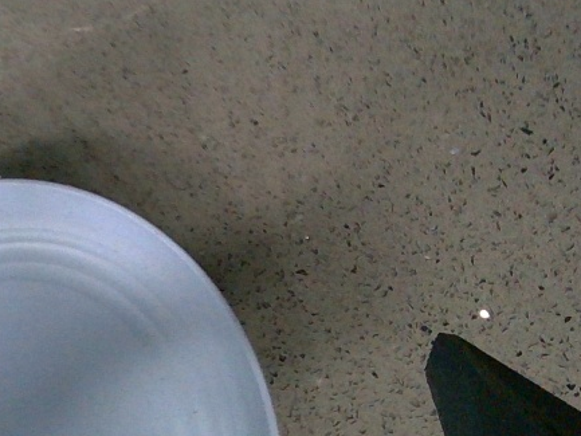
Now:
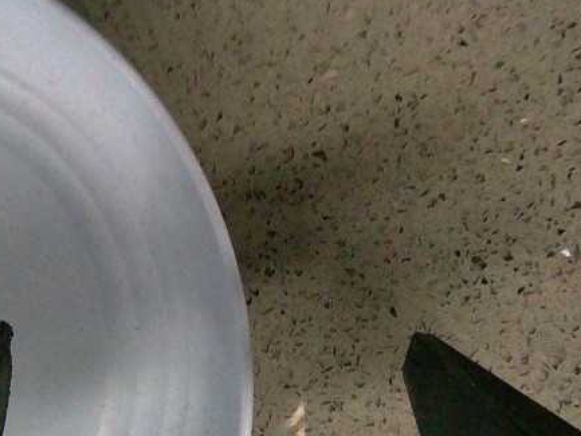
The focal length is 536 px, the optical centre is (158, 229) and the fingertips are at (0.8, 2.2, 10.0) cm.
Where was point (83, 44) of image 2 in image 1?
[122, 218]
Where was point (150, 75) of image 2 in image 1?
[180, 236]
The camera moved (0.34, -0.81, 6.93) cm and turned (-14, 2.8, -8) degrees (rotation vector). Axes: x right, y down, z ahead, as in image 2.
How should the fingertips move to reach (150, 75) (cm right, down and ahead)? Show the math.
Match in image 1: (180, 236)
Lens distortion: small
Corrected for the turn = (180, 236) rotated by (14, -2.8, 8) degrees = (162, 104)
Disparity in y = 104 - 75 = 29 px
Pixels from centre = 104 - 229 = -125 px
Depth = (focal length * move down - pixels from centre * move ahead) / disparity = (536 * (-0.81) - (-125) * 6.93) / 29 = (-434.16 - (-866.25)) / 29 = 432.09 / 29 = 14.9 cm
Right of the camera = (x - centre x) * depth / focal length = (150 - 158) * 14.9 / 536 = -0.2 cm
Down from the camera = (y - centre y) * depth / focal length = (75 - 229) * 14.9 / 536 = -4.3 cm
From the fingertips = (right, down, depth) - fingertips = (-0.2, -4.3, 14.9) - (0.8, 2.2, 10.0) = (-1.0, -6.5, 4.9) cm
Would the fingertips close on that exact spot? no
